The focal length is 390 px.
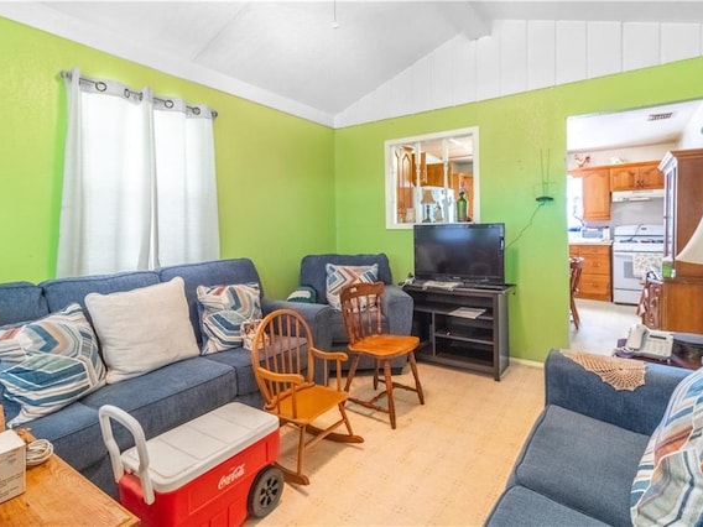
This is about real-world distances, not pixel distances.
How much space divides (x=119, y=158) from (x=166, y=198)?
0.40 meters

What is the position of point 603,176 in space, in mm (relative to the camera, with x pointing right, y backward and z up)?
(4227, -6466, 1465)

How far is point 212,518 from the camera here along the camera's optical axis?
4.99 ft

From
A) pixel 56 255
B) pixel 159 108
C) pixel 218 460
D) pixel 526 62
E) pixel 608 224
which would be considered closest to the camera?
pixel 218 460

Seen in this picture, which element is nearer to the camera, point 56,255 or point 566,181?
point 56,255

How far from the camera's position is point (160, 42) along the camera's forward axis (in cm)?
275

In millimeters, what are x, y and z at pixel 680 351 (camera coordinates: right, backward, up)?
(1639, -1917, -441)

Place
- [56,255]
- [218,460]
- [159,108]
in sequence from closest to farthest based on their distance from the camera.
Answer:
[218,460]
[56,255]
[159,108]

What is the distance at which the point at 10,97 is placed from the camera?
2.17 metres

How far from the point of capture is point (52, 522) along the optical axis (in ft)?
3.07

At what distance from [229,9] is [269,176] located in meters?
1.41

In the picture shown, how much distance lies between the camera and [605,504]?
3.63 feet

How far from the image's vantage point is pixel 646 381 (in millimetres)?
1510

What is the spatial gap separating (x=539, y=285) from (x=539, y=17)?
2.22 metres

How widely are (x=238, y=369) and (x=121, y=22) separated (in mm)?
2314

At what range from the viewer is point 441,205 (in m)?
4.05

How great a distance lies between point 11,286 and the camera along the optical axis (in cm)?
201

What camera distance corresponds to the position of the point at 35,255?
2289mm

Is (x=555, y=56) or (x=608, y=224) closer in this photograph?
(x=555, y=56)

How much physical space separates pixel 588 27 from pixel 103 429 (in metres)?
4.05

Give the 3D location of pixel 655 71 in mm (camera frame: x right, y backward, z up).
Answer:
(2250, -2848, 1426)

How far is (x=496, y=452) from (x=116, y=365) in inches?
83.5

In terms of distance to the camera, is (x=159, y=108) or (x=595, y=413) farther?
(x=159, y=108)
